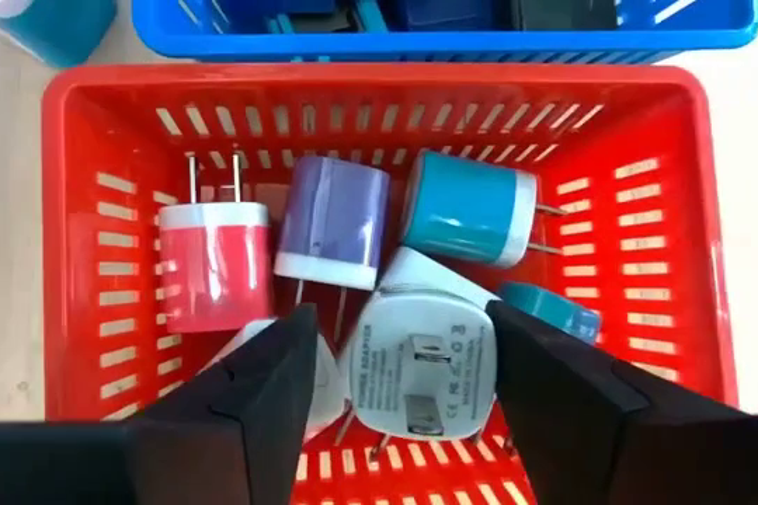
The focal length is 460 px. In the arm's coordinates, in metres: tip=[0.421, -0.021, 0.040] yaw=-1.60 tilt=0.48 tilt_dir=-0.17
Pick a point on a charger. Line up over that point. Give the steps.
Charger: at (419, 358)
Going straight down, the gripper lands at: (410, 325)
Gap right in the image: about 0.001 m
Gap up in the image: about -0.007 m
Image right, in the arm's axes = (cos(yaw), sin(yaw)) = (cos(-1.60), sin(-1.60)) = (-0.029, -1.000)
Image up, in the arm's axes = (-sin(yaw), cos(yaw)) = (1.000, -0.029)
Move = gap right * image right + gap up * image up = 0.001 * (-0.029, -1.000) + (-0.007) * (1.000, -0.029) = (-0.007, -0.001) m
Target = tip + move = (0.421, -0.021) + (-0.007, -0.001) = (0.414, -0.022) m
Distance to move = sqrt((-0.007)^2 + (-0.001)^2) = 0.007 m
Lined up before the move (within 0.02 m)? 0.007 < 0.02, so yes
